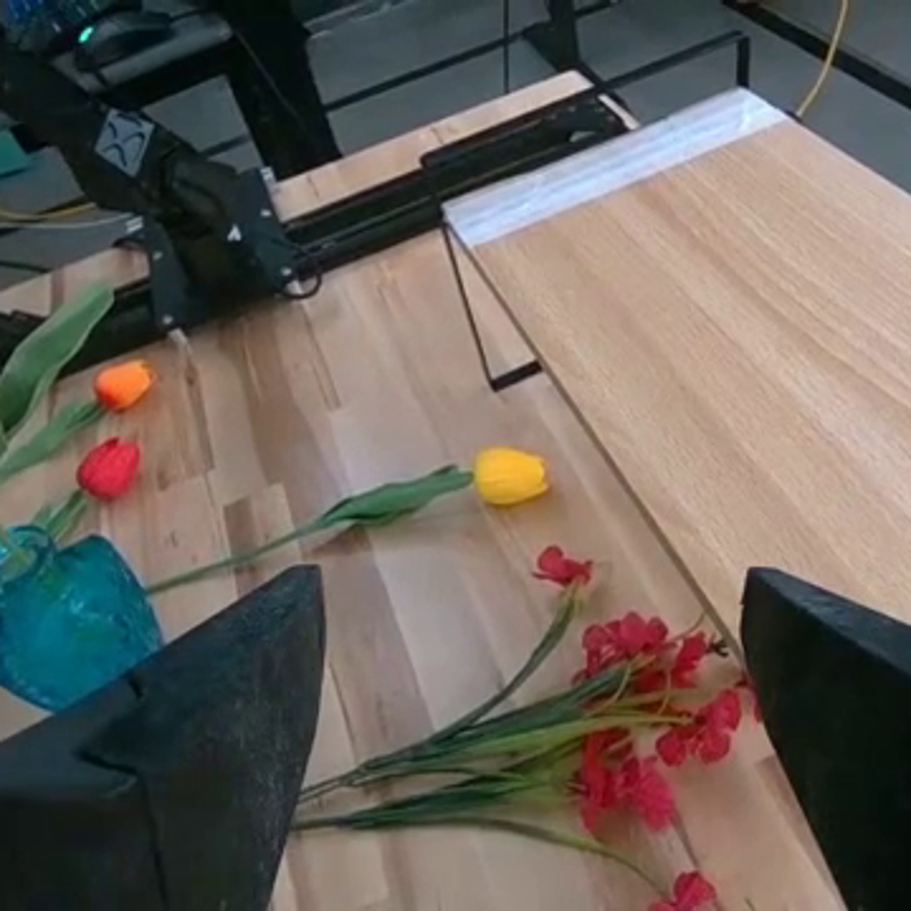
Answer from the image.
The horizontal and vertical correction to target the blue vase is 0.21 m left and 0.16 m down.
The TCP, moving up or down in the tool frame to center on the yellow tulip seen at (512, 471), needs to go 0.13 m down.
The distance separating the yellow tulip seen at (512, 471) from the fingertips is 0.39 m.
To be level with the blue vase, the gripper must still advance 0.26 m.
